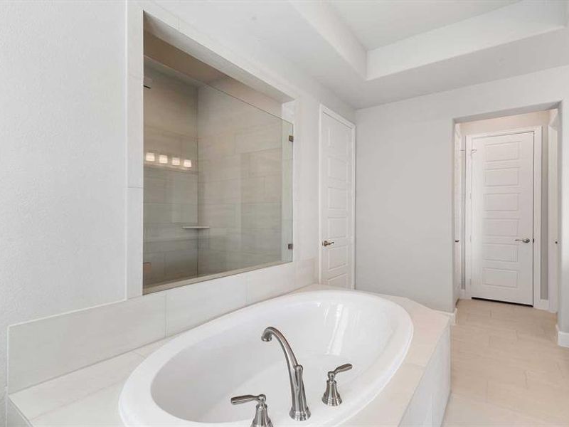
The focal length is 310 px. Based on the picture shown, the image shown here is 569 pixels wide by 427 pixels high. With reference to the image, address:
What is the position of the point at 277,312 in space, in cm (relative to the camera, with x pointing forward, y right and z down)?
(191, -4, 61)

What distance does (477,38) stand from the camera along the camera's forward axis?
2386mm

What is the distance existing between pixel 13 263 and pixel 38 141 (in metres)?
0.44

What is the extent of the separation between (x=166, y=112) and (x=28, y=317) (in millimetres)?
1253

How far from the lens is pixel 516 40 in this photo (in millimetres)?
2244

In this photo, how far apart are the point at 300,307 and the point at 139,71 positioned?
1638 mm

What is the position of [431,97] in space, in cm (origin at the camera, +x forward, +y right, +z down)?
(323, 152, -120)

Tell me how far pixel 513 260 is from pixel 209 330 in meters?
4.04

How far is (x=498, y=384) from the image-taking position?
2048mm

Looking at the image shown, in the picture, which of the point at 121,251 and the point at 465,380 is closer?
the point at 121,251

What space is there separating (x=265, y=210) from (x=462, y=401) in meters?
1.79

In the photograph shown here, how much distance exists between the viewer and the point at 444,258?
3.15 metres

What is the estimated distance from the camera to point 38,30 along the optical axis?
1125mm

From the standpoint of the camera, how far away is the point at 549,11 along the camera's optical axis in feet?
6.99

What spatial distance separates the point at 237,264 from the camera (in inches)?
86.6

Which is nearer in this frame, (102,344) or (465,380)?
(102,344)

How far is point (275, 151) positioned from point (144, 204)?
125cm

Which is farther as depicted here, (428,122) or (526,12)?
(428,122)

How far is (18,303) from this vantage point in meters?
1.07

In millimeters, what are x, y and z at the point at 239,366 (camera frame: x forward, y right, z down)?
(1605, -236, 793)

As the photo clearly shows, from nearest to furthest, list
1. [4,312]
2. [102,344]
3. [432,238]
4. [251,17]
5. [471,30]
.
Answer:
1. [4,312]
2. [102,344]
3. [251,17]
4. [471,30]
5. [432,238]

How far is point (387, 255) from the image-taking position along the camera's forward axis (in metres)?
3.46

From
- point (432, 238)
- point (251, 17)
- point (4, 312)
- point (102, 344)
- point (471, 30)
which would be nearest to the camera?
point (4, 312)
